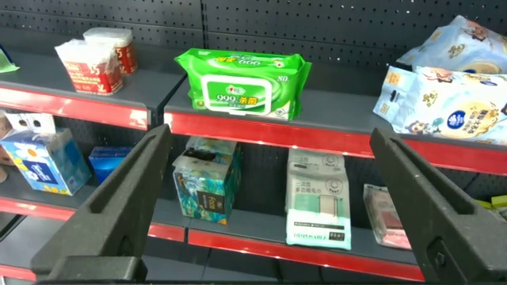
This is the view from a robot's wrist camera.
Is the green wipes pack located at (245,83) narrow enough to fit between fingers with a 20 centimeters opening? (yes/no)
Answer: Yes.
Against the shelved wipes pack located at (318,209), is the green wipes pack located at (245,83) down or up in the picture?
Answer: Up.
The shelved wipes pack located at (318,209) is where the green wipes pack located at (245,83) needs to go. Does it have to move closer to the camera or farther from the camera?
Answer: Farther.
